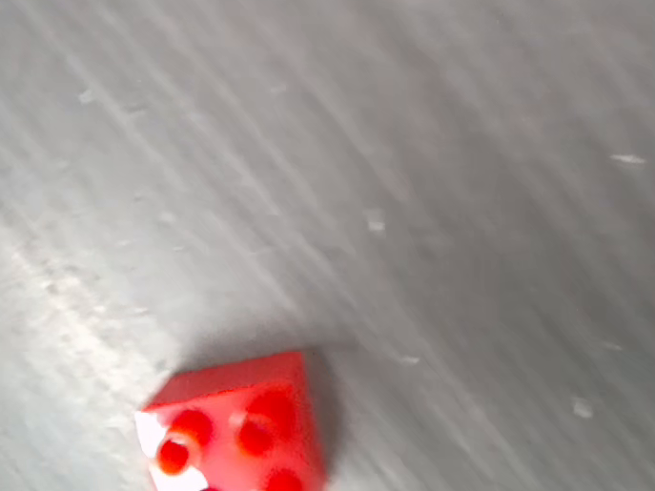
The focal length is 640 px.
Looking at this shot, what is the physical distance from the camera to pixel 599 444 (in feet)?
0.474

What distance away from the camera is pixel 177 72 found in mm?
141

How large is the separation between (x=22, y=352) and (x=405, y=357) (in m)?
0.087

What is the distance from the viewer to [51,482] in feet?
0.523

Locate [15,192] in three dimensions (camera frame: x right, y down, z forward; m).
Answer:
(-0.069, -0.012, 0.149)

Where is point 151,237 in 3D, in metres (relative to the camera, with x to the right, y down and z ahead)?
(-0.039, -0.002, 0.148)

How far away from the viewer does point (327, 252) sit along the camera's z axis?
5.66 inches

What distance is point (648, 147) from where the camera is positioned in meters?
0.133

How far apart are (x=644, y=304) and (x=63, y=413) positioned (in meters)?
0.134

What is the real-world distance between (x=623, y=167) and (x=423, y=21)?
53 mm

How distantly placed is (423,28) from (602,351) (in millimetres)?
78

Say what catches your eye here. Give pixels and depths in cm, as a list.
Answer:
- red brick (239,461): 13.0 cm

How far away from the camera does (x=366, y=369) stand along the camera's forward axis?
147 millimetres

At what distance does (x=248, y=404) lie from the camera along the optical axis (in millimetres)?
132

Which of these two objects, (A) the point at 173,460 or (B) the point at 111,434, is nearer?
(A) the point at 173,460

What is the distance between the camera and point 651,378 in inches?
5.54

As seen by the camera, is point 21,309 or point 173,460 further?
point 21,309
